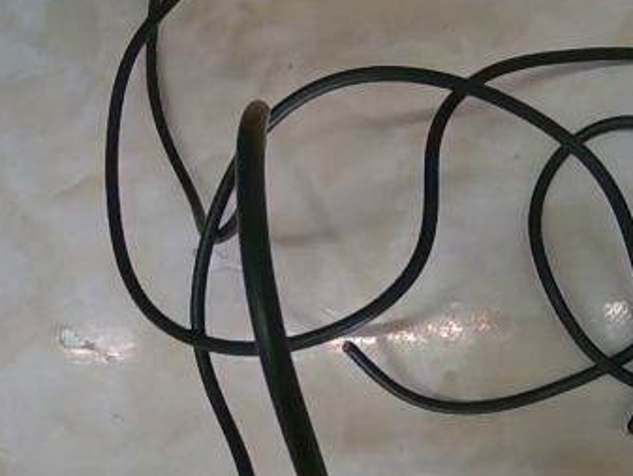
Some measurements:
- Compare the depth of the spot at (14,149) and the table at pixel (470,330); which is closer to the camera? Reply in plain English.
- Out of the spot at (14,149) and the table at pixel (470,330), closest to the camera is the table at pixel (470,330).
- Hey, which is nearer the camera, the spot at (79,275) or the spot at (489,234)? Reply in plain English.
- The nearer to the camera, of the spot at (79,275) and the spot at (489,234), is the spot at (489,234).
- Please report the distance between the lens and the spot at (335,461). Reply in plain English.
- From the lens, the spot at (335,461) is about 19.8 cm away.
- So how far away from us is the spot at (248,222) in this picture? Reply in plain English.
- Along the camera's viewing axis, the spot at (248,222) is 8.6 cm out.
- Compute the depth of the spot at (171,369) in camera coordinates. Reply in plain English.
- Seen from the camera, the spot at (171,369) lies at a depth of 21.4 cm.
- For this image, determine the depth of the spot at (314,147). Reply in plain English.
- Judging by eye, the spot at (314,147) is 20.8 cm from the camera.
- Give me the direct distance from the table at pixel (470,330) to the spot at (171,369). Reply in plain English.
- From the table at pixel (470,330) to the spot at (171,369) it is 8.7 cm.
